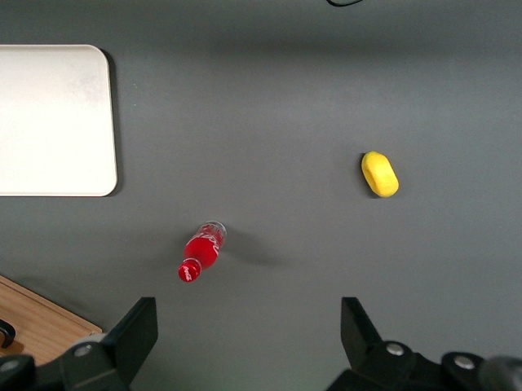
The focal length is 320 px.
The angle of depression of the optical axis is 80 deg.
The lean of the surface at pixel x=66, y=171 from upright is 90 deg.
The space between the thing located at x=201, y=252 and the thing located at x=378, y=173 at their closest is 26.6 cm.
